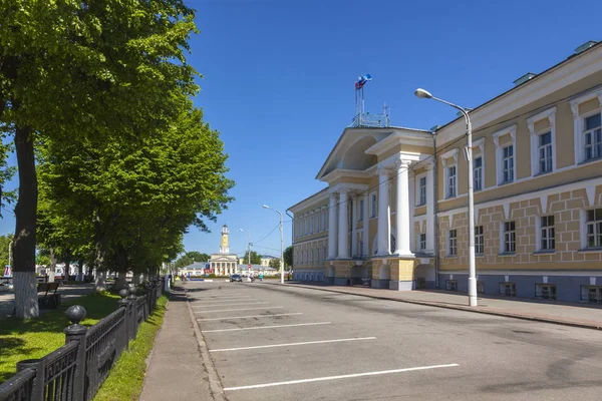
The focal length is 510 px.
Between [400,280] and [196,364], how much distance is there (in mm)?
25362

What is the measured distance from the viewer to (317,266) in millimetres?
62281

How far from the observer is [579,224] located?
70.6 ft

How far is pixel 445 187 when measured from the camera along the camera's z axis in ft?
107

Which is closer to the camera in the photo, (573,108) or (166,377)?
(166,377)

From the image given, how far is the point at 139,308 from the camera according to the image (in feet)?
40.1

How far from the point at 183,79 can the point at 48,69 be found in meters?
3.05

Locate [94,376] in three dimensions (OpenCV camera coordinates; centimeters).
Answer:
(-236, 201, 578)

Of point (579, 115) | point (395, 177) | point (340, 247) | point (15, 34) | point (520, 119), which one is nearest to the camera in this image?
point (15, 34)

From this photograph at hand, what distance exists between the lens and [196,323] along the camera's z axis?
52.7ft

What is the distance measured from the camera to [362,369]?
805 centimetres

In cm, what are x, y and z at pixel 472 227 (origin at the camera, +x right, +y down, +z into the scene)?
(694, 108, 2050)

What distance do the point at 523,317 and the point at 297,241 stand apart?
2262 inches

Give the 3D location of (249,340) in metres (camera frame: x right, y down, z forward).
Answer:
(-1.23, 3.32, 11.98)

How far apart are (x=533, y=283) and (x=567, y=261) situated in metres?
2.47

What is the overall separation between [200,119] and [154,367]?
19955 mm

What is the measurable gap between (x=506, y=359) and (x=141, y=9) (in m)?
9.54

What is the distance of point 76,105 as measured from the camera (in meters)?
10.2

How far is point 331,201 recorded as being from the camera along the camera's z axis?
47781mm

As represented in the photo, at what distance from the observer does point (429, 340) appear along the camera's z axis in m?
10.9

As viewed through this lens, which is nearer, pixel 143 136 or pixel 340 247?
pixel 143 136

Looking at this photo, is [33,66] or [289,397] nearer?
[289,397]

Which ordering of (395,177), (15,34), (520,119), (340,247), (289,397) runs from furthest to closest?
(340,247), (395,177), (520,119), (15,34), (289,397)
